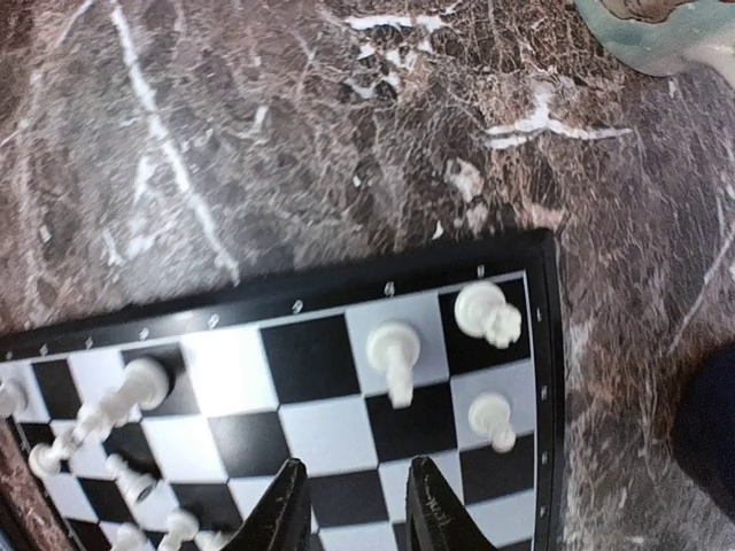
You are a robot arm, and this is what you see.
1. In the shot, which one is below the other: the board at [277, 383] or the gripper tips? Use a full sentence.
The gripper tips appear below the board at [277, 383] in the shot.
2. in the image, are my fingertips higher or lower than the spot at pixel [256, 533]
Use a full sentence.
The fingertips are higher in the image.
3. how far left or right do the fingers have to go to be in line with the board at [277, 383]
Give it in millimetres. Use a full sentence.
The left-right offset of the board at [277, 383] with respect to the end effector is 29 millimetres left.
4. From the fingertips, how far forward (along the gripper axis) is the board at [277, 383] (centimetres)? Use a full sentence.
Along where the gripper points, the separation between its tips and the board at [277, 383] is 4.4 centimetres.
